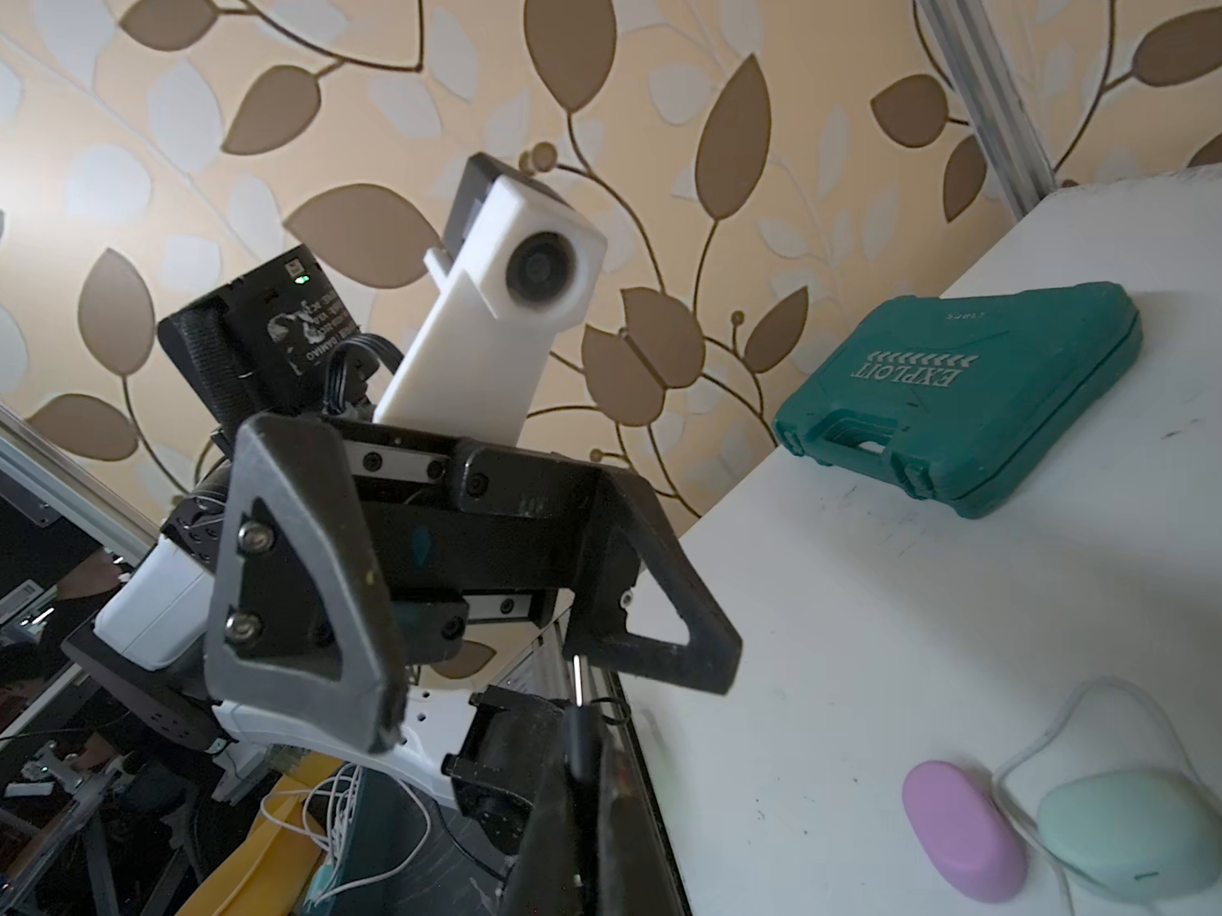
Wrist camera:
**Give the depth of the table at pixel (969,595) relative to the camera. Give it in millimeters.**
374 millimeters

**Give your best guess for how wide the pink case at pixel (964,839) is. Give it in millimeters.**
41 millimeters

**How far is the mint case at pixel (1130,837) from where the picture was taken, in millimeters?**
238 millimeters

